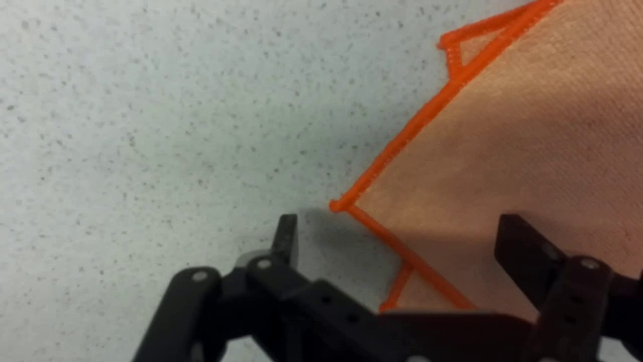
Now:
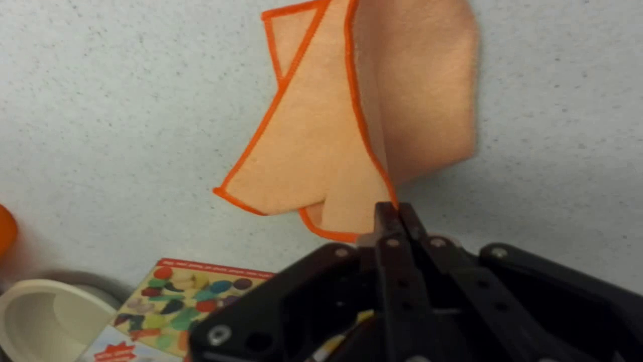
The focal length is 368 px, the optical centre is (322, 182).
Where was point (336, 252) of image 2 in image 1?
on the gripper
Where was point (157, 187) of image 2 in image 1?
hidden
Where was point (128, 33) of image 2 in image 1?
[112, 138]
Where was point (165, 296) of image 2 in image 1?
out of view
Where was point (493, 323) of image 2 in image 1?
on the gripper
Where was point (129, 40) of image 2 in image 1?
[116, 148]
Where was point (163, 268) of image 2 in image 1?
out of view
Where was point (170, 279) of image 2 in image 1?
out of view
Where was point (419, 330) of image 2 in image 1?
on the gripper
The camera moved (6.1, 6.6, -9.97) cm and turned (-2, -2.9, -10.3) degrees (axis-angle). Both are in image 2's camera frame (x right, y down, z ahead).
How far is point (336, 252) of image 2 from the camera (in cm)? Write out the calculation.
Match in image 1: it moves with the camera, so can't triangulate
Depth ~ 11.9 cm
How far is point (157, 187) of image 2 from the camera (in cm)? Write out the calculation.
Match in image 1: hidden, so can't triangulate
Depth ~ 31.5 cm
